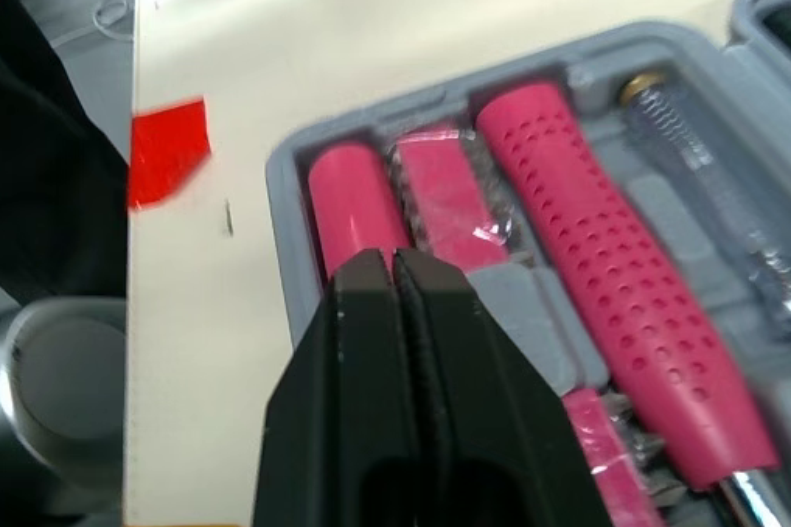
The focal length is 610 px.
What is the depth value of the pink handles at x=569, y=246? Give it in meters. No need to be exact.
Approx. 0.13 m.

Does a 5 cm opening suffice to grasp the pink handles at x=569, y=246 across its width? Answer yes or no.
Yes.

